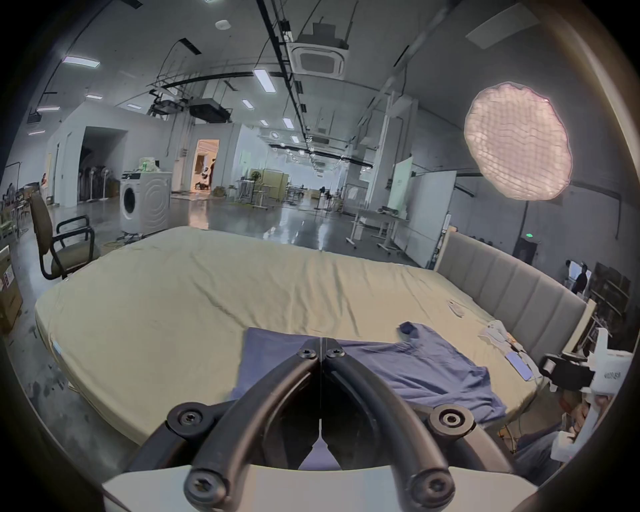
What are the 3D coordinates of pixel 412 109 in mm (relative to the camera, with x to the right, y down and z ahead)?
(3239, -5178, 4825)

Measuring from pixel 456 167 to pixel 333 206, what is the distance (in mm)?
5751

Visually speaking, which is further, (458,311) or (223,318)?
(458,311)

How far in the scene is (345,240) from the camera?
3862 mm

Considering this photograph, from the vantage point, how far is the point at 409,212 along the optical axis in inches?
152.58

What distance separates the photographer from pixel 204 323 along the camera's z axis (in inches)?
16.30

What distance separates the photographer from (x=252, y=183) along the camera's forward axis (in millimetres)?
5724

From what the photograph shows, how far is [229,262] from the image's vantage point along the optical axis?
0.772 metres

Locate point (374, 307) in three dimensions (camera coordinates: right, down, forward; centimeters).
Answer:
(20.6, 19.3, 69.1)

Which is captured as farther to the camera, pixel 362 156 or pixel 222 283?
pixel 362 156

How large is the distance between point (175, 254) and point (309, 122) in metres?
8.083

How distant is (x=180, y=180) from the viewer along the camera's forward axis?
18.661ft

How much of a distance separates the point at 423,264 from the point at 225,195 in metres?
6.309

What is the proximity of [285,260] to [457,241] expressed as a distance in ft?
3.878

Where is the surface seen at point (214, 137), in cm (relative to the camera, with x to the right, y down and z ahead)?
(-394.4, -445.0, 547.5)

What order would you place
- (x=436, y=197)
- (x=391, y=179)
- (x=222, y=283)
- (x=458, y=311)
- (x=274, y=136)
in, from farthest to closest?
(x=274, y=136), (x=391, y=179), (x=436, y=197), (x=458, y=311), (x=222, y=283)

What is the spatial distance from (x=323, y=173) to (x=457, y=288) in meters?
6.890

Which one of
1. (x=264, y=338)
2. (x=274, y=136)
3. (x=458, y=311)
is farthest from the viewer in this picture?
(x=274, y=136)

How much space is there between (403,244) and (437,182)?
5.090 feet

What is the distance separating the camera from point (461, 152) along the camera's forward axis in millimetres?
5788

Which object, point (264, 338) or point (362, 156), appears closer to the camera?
point (264, 338)

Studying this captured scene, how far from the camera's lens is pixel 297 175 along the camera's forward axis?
22.907 feet

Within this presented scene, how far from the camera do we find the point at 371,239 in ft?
14.630
